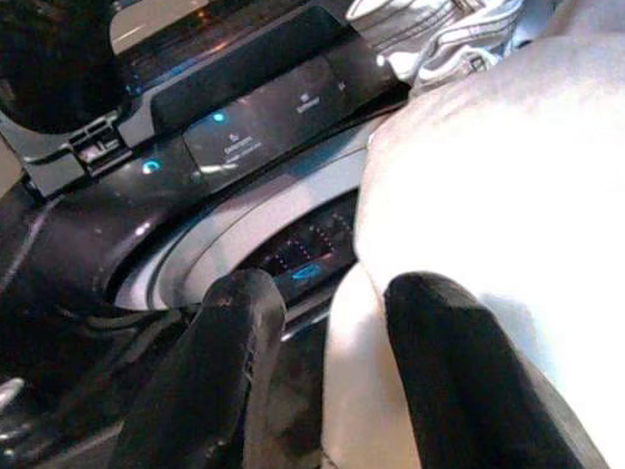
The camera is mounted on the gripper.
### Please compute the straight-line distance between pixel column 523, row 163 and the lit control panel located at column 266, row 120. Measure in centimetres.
around 42.7 cm

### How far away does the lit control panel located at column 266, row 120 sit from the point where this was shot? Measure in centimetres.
around 52.8 cm

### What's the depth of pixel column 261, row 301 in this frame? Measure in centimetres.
around 8.5 cm

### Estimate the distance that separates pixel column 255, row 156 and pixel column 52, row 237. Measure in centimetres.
around 22.1 cm

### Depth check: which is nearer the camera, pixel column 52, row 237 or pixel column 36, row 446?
pixel column 36, row 446

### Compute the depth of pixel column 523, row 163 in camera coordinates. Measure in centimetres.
around 12.5 cm

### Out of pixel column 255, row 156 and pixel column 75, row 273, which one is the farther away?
pixel column 255, row 156

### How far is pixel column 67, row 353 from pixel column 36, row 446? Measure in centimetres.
around 6.5 cm

